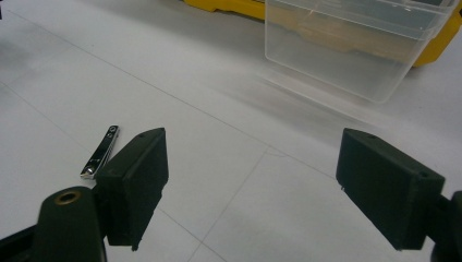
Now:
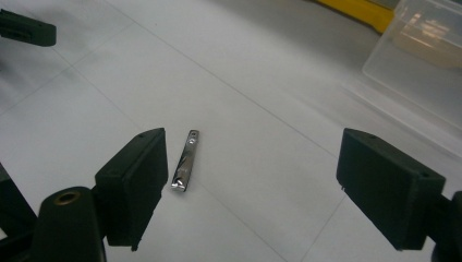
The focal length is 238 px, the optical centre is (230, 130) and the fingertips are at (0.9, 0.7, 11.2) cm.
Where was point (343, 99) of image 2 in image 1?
[258, 87]
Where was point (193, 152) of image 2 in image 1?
[109, 144]
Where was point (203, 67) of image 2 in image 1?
[131, 74]
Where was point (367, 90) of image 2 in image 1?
[279, 75]
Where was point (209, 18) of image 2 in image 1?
[141, 35]
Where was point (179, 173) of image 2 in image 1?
[90, 162]
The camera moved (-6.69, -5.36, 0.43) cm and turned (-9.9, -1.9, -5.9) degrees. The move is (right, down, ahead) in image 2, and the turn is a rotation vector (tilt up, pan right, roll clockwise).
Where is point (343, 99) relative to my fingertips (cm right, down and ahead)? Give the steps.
Match in image 1: (258, 87)
Lens distortion: small
With the camera's turn undone = (258, 87) rotated by (9.9, 1.9, 5.9) degrees = (274, 46)
Disparity in x = 274 - 343 = -69 px
Pixels from centre = 274 - 230 = 44 px
Depth = (focal length × move right - pixels from centre × move ahead) / disparity = (238 × (-6.69) - 44 × 0.43) / (-69) = (-1592.22 - 18.92) / (-69) = -1611.14 / (-69) = 23.3 cm
Right of the camera = (x - centre x) × depth / focal length = (343 - 230) × 23.3 / 238 = 11.1 cm
Down from the camera = (y - centre y) × depth / focal length = (99 - 130) × 23.3 / 238 = -3.0 cm
From the fingertips = (right, down, depth) - fingertips = (11.1, -3.0, 23.3) - (0.9, 0.7, 11.2) = (10.2, -3.7, 12.1) cm
Between the fingers? no
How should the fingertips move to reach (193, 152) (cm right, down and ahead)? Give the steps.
Match in image 1: (109, 144)
Lens distortion: small
With the camera's turn undone = (109, 144) rotated by (9.9, 1.9, 5.9) degrees = (119, 91)
Disparity in x = 119 - 193 = -74 px
Pixels from centre = 119 - 230 = -111 px
Depth = (focal length × move right - pixels from centre × move ahead) / disparity = (238 × (-6.69) - (-111) × 0.43) / (-74) = (-1592.22 - (-47.73)) / (-74) = -1544.49 / (-74) = 20.9 cm
Right of the camera = (x - centre x) × depth / focal length = (193 - 230) × 20.9 / 238 = -3.2 cm
Down from the camera = (y - centre y) × depth / focal length = (152 - 130) × 20.9 / 238 = 1.9 cm
From the fingertips = (right, down, depth) - fingertips = (-3.2, 1.9, 20.9) - (0.9, 0.7, 11.2) = (-4.1, 1.2, 9.7) cm
Between the fingers? no
